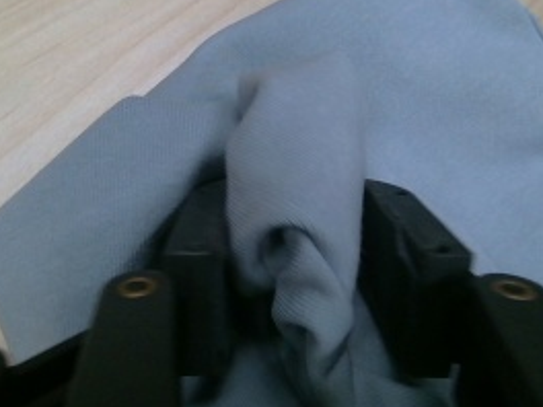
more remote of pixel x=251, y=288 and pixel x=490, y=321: Pixel x=251, y=288
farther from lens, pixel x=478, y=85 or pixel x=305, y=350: Pixel x=478, y=85
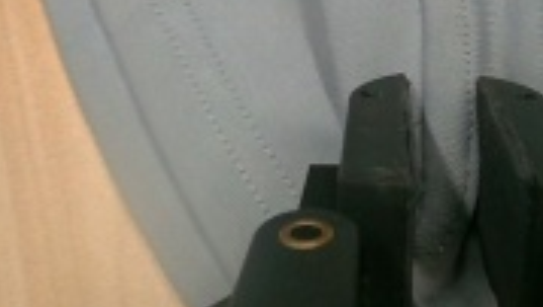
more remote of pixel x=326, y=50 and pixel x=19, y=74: Pixel x=19, y=74
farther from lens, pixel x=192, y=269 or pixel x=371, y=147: Pixel x=192, y=269
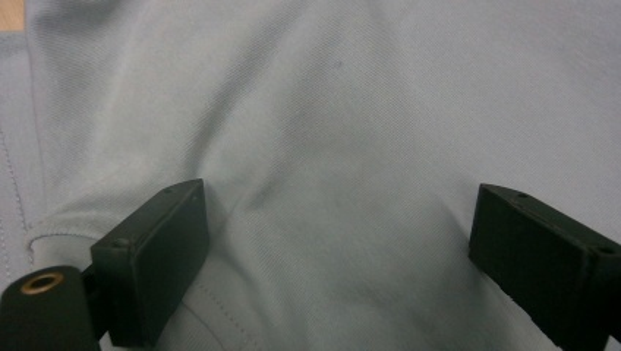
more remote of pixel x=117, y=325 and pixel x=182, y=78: Pixel x=182, y=78
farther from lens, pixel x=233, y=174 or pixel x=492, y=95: Pixel x=492, y=95
